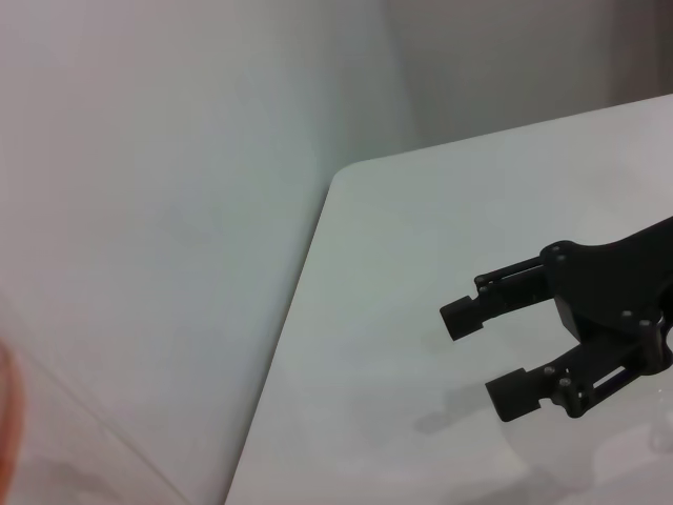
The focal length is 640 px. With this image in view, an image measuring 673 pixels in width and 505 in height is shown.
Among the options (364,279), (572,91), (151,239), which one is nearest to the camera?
(151,239)

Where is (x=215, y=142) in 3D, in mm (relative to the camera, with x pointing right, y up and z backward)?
(-82, 82, -461)

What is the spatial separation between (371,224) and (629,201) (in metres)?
0.201

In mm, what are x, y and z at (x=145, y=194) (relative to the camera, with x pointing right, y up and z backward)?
(-108, 37, -380)

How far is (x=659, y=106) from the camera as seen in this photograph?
530 mm

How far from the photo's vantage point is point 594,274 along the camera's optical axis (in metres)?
0.271

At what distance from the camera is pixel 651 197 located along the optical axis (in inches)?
17.82

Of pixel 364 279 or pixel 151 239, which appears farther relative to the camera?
pixel 364 279

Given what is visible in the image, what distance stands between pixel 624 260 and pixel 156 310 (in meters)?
0.248

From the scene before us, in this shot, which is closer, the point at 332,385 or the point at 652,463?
the point at 652,463

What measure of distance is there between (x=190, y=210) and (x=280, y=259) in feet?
0.405

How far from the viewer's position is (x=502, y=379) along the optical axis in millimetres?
249

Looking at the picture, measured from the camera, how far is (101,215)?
1.126ft

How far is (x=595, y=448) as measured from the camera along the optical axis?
12.92 inches

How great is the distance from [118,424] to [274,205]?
0.248 metres

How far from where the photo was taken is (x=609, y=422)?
1.103 ft

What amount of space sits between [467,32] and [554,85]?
0.169 m

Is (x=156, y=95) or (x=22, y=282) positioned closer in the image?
(x=22, y=282)

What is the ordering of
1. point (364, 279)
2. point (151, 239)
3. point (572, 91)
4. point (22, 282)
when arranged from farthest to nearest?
point (572, 91), point (364, 279), point (151, 239), point (22, 282)

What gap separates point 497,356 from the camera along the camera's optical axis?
15.56 inches

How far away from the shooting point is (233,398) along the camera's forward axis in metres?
0.434

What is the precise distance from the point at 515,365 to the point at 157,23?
31.1cm

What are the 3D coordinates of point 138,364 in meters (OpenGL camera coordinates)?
(-0.105, -0.060, -0.353)
